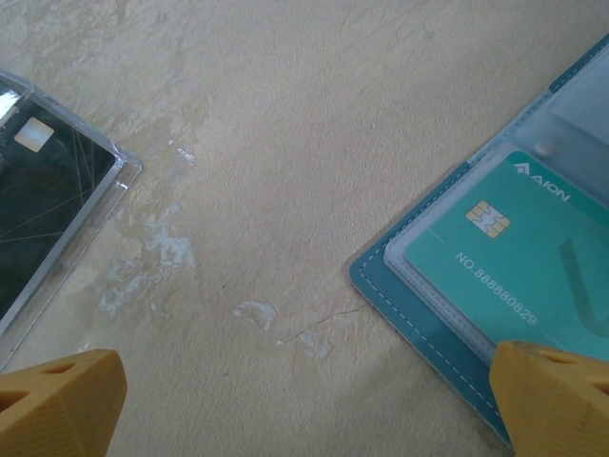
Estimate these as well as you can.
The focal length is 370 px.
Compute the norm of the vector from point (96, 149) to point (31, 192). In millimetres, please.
The distance from point (96, 149) to point (31, 192) is 29 millimetres.
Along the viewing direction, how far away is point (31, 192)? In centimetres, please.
From the viewpoint of this photo, point (31, 192) is 13.8 centimetres away.
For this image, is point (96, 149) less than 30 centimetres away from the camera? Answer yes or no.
Yes.
